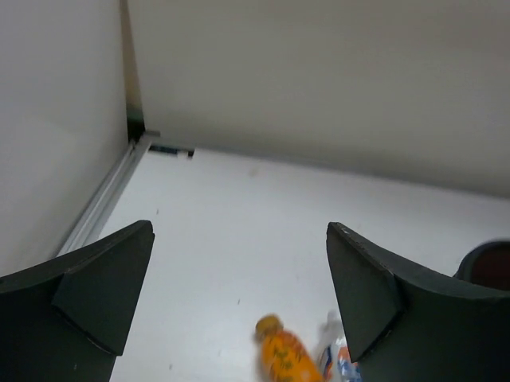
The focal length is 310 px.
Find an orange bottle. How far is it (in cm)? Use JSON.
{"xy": [288, 362], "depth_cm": 39.6}
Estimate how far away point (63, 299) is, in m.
0.08
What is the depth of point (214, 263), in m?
0.56
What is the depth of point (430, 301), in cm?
6.4
